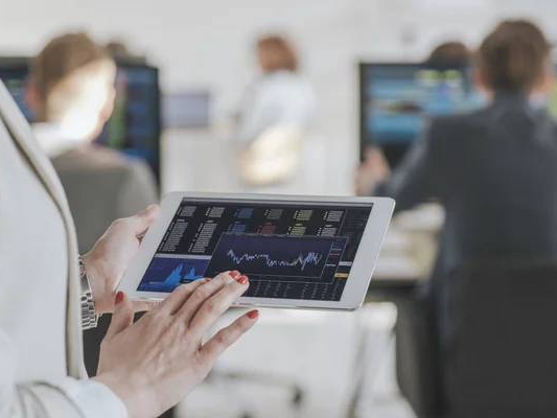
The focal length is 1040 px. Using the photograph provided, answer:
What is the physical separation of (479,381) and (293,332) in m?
2.24

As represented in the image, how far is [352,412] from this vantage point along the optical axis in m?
2.89

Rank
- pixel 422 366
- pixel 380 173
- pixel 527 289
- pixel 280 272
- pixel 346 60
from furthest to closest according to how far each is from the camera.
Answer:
pixel 346 60, pixel 380 173, pixel 422 366, pixel 527 289, pixel 280 272

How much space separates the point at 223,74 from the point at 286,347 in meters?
4.13

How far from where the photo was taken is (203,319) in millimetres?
838

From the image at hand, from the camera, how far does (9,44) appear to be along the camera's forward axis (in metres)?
7.87

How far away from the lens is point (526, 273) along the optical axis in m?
1.92

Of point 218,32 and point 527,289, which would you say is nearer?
point 527,289

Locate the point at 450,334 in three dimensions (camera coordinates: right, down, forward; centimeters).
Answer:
(36, 27, 219)

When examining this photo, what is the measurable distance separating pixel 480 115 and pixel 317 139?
485 cm

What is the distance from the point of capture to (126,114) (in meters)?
2.58

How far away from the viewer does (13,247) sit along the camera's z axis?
2.40 feet

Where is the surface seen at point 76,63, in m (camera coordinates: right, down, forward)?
(-0.45, -0.33, 2.32)

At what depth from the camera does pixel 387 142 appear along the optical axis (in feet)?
9.59

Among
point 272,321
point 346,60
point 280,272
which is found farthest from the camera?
point 346,60

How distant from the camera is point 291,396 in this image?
342cm

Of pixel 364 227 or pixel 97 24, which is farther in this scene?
pixel 97 24

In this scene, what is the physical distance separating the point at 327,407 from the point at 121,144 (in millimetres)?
1207

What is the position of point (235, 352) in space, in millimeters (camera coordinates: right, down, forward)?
(-164, 549, 3972)

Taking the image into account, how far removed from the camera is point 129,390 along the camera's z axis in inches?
32.1

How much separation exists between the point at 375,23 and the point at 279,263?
706cm

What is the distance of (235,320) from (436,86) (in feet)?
7.11
